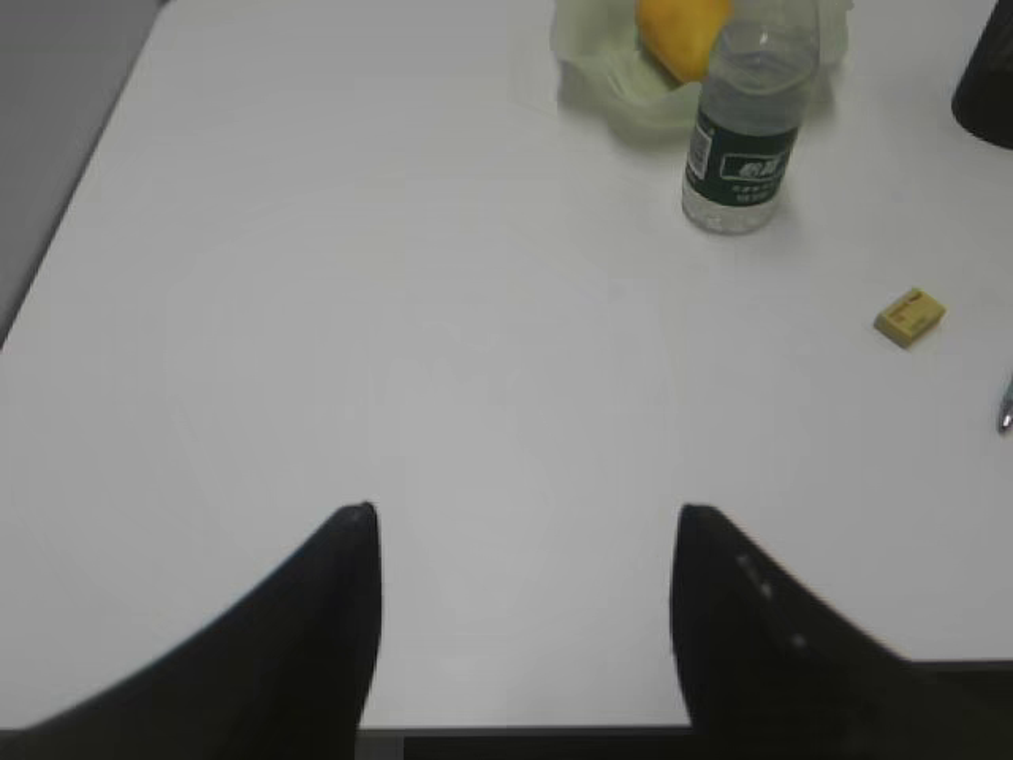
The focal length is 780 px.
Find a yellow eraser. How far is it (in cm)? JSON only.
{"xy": [915, 312], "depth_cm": 43.6}
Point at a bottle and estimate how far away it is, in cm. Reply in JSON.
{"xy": [765, 56], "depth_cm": 40.3}
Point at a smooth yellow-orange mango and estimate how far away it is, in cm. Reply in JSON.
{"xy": [681, 30], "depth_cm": 54.4}
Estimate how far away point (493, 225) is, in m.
0.51
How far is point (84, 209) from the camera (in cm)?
53.1
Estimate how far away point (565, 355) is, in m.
0.44
